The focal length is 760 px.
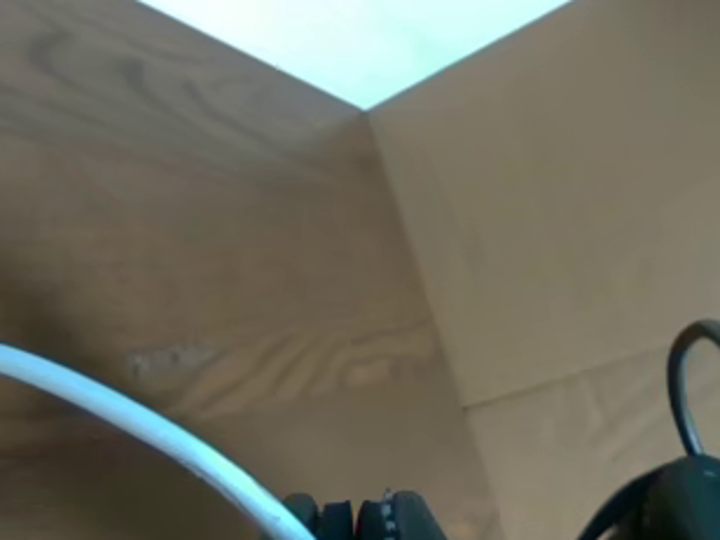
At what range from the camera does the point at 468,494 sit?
86.5 centimetres

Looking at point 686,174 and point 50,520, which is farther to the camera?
point 686,174

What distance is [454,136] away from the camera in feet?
3.082

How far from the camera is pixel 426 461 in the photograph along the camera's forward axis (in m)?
0.804

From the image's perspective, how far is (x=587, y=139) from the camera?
866 mm

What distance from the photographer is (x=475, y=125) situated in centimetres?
92.7

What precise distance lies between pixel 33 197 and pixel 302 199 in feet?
1.130

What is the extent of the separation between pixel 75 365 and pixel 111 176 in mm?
148

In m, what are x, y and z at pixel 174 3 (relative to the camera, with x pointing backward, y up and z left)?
(-0.652, 0.230, 0.160)

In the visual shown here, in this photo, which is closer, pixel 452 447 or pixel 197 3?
pixel 197 3

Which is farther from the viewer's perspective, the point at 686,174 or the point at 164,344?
the point at 686,174

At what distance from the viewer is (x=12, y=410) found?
15.48 inches

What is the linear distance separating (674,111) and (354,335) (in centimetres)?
42.6

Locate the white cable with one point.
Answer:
[26, 372]

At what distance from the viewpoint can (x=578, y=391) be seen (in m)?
0.868

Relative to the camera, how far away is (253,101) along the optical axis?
752 mm

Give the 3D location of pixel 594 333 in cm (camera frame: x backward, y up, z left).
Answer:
(-86.0, -7.1, -26.5)

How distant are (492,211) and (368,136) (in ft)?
0.655
